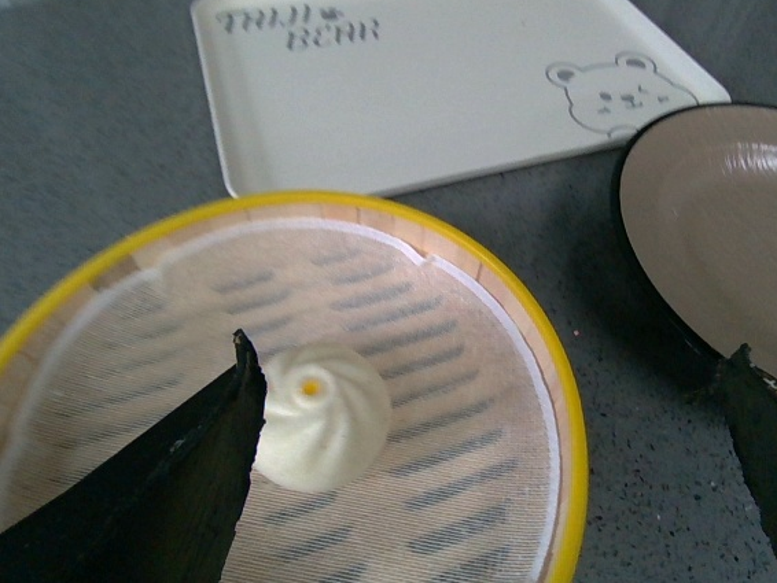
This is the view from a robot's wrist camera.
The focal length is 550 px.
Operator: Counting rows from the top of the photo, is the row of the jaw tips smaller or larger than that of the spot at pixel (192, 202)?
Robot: Larger.
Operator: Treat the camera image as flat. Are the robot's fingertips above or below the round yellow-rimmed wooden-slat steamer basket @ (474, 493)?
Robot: Above.
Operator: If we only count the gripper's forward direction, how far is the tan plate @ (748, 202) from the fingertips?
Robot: 227 mm.
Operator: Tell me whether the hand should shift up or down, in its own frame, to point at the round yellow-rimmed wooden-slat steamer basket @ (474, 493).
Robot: Down.
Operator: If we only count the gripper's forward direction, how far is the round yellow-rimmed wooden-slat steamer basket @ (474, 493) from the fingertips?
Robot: 61 mm.
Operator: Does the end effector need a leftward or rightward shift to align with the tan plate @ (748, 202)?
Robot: Right.
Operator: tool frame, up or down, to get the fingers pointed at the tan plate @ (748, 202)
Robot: Down.
